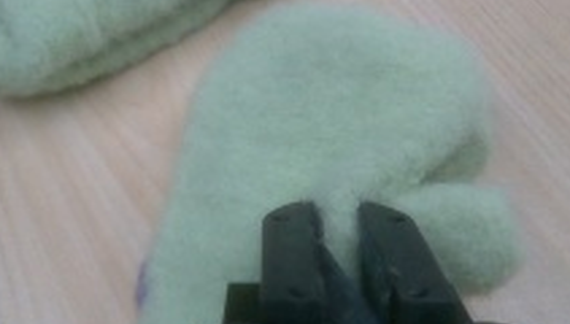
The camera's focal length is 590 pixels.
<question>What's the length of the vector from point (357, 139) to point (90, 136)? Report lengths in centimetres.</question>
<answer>9.1cm</answer>
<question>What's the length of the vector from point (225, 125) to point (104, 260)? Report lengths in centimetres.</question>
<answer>5.5cm</answer>
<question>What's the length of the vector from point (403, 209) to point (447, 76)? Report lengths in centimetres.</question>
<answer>2.4cm</answer>
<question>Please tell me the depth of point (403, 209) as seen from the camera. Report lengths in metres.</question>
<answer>0.097m</answer>
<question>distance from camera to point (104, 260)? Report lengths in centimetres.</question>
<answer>14.5cm</answer>
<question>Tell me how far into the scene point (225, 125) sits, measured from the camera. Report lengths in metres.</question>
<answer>0.116m</answer>
